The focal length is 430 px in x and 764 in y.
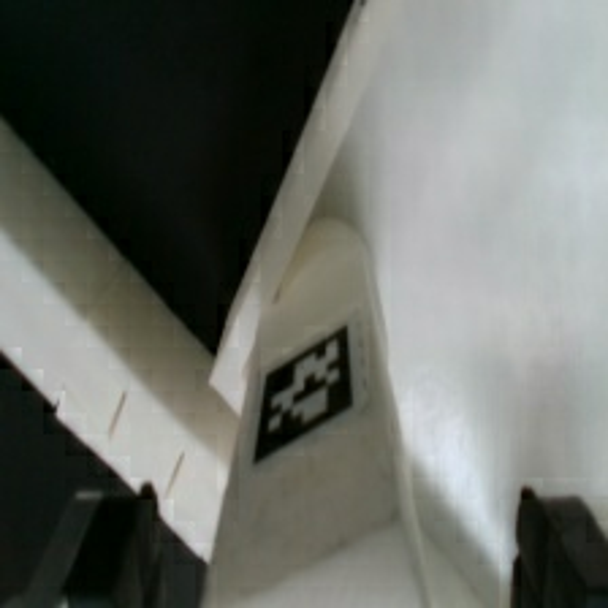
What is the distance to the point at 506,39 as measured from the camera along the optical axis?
0.12m

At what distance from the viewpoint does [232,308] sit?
5.66 inches

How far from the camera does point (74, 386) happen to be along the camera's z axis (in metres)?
0.13

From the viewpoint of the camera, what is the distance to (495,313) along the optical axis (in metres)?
0.14

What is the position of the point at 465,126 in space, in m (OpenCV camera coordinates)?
(0.048, -0.030, 0.131)

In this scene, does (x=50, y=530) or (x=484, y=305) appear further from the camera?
(x=50, y=530)

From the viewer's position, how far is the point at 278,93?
0.13 meters

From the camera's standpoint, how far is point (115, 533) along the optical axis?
74mm

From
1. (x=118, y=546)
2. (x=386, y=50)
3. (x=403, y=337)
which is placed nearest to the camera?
(x=118, y=546)

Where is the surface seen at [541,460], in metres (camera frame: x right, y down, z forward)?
(0.085, 0.033, 0.156)

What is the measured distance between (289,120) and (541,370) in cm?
9.9

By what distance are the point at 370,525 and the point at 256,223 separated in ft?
0.30

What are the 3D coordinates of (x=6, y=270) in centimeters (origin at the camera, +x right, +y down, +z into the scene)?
(-8.3, -0.5, 11.9)

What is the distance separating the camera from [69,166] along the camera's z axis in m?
0.14

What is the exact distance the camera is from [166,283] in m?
0.15

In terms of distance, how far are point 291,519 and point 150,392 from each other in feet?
0.24

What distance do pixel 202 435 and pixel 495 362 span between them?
0.327ft

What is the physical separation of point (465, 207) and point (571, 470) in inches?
2.80

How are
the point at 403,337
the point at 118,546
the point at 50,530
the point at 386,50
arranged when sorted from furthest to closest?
the point at 50,530, the point at 403,337, the point at 386,50, the point at 118,546

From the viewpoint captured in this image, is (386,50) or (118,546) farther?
(386,50)

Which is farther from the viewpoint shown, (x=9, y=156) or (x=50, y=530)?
(x=50, y=530)

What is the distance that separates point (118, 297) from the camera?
0.443 ft

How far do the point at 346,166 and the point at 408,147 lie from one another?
0.77 inches
